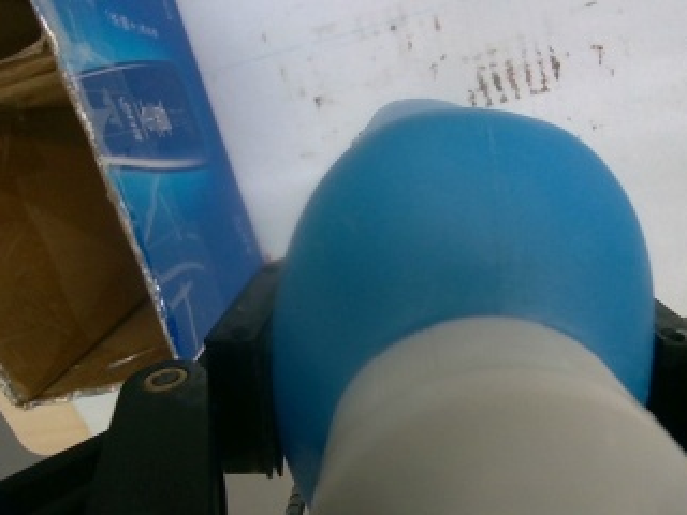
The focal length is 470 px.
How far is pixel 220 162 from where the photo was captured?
0.349 m

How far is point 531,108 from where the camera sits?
34.8 cm

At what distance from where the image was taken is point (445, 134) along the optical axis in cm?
7.4

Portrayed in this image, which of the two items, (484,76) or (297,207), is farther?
(297,207)

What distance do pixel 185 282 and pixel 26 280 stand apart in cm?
9.8

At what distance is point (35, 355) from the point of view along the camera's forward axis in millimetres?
274

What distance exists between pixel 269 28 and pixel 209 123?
0.081 meters

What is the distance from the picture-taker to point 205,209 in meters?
0.304

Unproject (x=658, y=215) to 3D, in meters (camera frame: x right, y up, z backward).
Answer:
(0.264, 0.035, -0.368)

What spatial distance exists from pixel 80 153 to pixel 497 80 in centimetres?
31.1

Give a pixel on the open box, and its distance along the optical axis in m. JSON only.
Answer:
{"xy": [61, 215], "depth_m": 0.318}

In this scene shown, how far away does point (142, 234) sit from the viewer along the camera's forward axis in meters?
0.228

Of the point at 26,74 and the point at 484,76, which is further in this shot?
the point at 484,76

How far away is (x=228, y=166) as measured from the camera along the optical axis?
0.369 m

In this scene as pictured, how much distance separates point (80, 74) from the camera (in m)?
0.207

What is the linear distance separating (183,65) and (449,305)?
0.314m

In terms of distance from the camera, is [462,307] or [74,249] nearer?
[462,307]

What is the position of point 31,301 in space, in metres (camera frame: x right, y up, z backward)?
(-0.176, -0.025, -0.280)
